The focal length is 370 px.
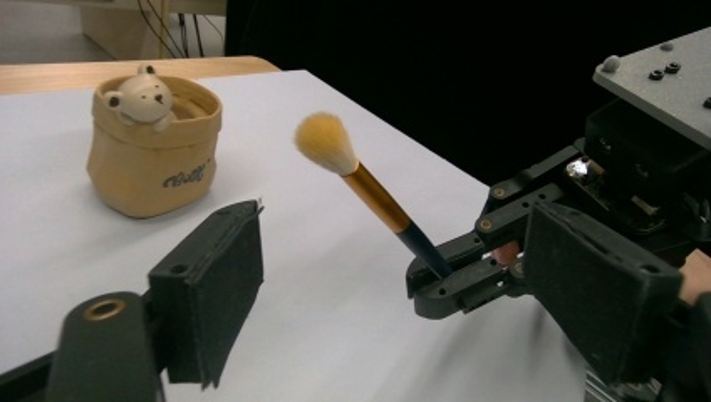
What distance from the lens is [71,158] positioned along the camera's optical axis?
0.278 metres

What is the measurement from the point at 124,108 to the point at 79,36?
2.039 metres

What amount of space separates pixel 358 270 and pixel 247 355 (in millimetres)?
108

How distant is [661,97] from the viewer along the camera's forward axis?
0.454ft

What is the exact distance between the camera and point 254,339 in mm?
217

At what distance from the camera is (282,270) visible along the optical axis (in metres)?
0.264

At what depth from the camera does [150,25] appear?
4.618ft

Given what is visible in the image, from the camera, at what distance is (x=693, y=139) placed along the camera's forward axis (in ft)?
0.431

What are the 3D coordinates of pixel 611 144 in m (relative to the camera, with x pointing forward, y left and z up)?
(0.158, -0.112, 0.025)

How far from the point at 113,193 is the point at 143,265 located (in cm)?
5.4

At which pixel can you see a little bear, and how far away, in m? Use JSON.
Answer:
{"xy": [145, 94], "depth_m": 0.201}

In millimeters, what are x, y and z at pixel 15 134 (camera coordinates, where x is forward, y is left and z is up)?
(277, 261, 51)

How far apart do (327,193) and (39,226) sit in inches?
8.50

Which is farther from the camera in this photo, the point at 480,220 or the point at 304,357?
the point at 304,357

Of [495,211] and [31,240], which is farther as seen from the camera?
[31,240]

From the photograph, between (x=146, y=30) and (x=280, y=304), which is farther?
(x=146, y=30)

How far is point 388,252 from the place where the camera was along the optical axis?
31.9 centimetres

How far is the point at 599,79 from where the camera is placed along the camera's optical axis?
0.151 m
